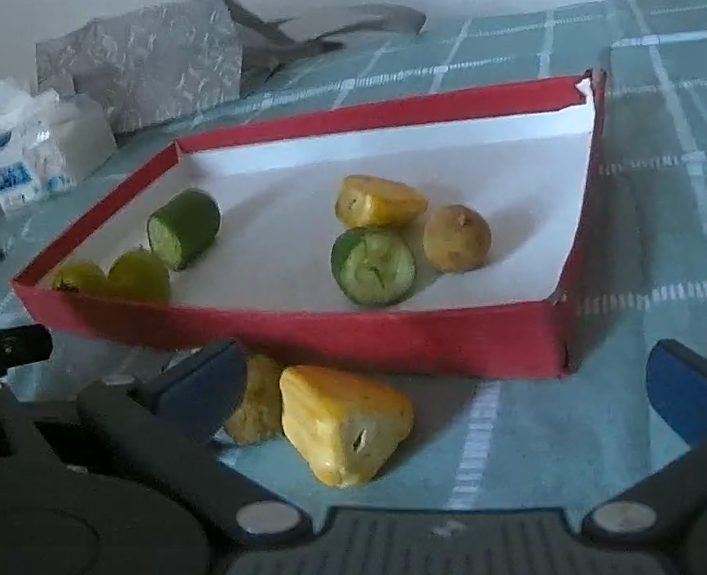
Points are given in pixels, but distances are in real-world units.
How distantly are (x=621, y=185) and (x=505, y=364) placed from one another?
5.29 inches

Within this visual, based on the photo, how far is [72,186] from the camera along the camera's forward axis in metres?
0.567

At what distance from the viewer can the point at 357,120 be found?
0.382 meters

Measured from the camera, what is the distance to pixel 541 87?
0.318m

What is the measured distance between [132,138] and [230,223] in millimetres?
351

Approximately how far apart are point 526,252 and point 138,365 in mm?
190

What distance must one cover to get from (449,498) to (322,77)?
507 millimetres

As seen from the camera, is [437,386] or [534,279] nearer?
[437,386]

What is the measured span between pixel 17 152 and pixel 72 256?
0.267 metres

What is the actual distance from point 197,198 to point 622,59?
1.051ft

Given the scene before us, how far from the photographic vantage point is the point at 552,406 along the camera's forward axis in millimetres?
186

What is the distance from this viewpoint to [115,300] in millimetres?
273

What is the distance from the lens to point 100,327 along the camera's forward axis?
30.0cm

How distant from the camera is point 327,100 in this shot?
52.2cm

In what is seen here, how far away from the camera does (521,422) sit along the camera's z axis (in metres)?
0.186

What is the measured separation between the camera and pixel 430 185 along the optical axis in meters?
0.329

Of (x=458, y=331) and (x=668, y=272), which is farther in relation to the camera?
(x=668, y=272)

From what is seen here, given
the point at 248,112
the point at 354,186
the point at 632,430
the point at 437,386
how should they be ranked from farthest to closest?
the point at 248,112, the point at 354,186, the point at 437,386, the point at 632,430

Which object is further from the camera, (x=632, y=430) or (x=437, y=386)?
(x=437, y=386)

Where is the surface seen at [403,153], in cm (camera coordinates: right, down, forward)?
(3.1, -8.3, 37.1)

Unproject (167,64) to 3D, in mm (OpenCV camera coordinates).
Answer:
(-207, -230, 602)

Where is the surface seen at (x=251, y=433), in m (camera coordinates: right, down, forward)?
(-0.037, 0.052, 0.210)

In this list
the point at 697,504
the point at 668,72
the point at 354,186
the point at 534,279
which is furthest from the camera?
the point at 668,72
